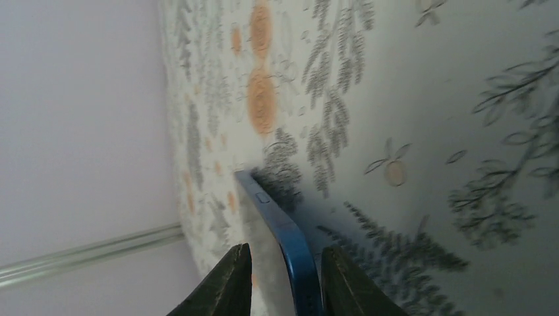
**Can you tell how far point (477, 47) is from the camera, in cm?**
Approximately 6.8 cm.

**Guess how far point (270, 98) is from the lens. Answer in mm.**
Approximately 164 mm.

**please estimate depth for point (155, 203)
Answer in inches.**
Approximately 23.6 in.

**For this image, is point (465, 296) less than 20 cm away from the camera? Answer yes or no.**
Yes.

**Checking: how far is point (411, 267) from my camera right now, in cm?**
Approximately 9.5 cm.

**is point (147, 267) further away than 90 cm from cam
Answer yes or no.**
No.

